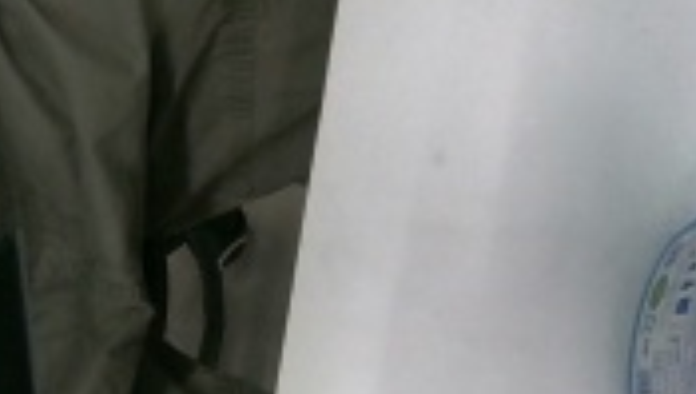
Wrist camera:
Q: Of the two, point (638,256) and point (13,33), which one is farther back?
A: point (13,33)
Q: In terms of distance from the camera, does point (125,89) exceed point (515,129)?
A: yes
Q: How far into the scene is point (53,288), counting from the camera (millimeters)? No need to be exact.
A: 396 millimetres
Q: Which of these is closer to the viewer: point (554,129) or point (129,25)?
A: point (554,129)
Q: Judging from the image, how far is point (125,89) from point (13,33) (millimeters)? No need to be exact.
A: 58 millimetres
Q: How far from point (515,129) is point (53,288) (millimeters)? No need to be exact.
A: 230 millimetres
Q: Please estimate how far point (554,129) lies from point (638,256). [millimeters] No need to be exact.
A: 49 millimetres
